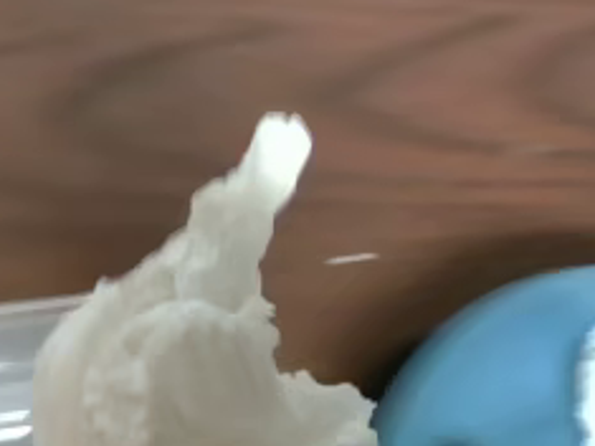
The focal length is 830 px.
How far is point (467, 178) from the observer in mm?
348

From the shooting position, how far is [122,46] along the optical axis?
13.63 inches

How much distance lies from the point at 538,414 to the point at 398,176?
0.108 m

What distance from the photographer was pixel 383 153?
0.346 meters

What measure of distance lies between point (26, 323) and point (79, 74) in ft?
0.356

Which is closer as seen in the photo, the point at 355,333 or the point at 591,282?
the point at 591,282

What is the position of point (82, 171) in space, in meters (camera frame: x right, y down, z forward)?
(-0.085, -0.020, 0.319)

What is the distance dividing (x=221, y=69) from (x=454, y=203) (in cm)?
11.2

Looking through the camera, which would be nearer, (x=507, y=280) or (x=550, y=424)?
(x=550, y=424)

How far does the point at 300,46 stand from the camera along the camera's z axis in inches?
14.23

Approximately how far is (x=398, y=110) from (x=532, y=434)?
0.143 metres

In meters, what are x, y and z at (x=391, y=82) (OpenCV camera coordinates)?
(0.040, -0.061, 0.362)

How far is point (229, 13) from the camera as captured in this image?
0.363 m

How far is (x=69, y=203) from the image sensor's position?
313mm

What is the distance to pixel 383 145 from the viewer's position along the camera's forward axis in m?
0.348

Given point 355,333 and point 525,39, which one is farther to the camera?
point 525,39

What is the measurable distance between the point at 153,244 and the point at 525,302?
0.446ft

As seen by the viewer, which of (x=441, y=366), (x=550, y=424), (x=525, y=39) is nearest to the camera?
(x=441, y=366)

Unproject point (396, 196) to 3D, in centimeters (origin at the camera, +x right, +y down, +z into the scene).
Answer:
(3.9, -1.1, 33.9)

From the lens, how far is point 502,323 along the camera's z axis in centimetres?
27.6

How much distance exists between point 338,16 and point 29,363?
20.1cm

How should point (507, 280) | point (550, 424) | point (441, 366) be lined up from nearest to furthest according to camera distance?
point (441, 366)
point (550, 424)
point (507, 280)

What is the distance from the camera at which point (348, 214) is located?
13.07 inches
